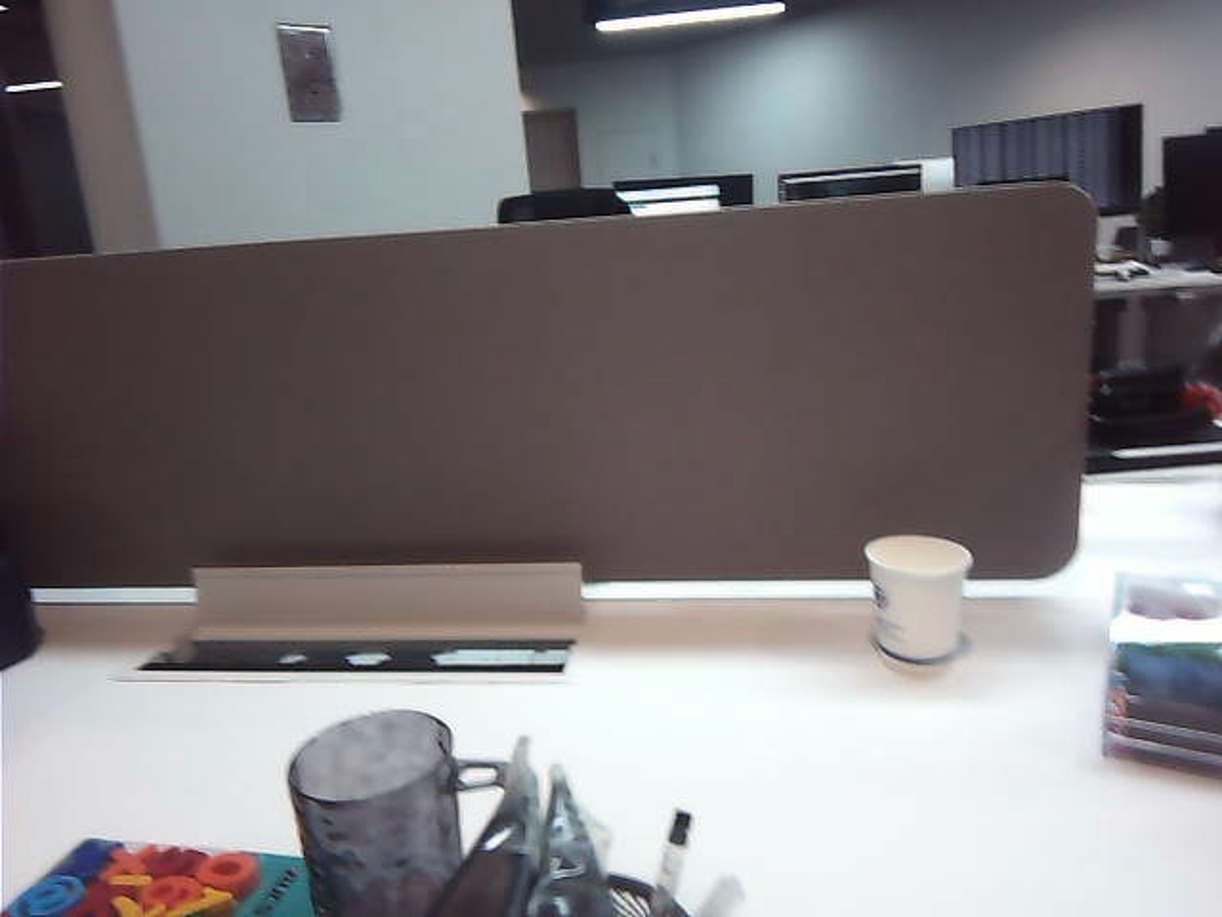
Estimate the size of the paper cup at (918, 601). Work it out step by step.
Real size ≈ 9.5 cm
Edge pixels: (918, 535), (918, 661)
Apparent size = 661 − 535 = 126 px
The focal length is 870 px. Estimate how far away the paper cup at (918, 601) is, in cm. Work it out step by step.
Depth = focal length × real size / apparent size = 870 × 9.5 / 126 = 65.6 cm
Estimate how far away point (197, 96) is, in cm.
201.5
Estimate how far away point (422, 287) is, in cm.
73.8
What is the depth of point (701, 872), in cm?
46.3
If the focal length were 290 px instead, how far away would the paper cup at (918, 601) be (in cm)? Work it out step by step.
Depth = focal length × real size / apparent size = 290 × 9.5 / 126 = 21.9 cm
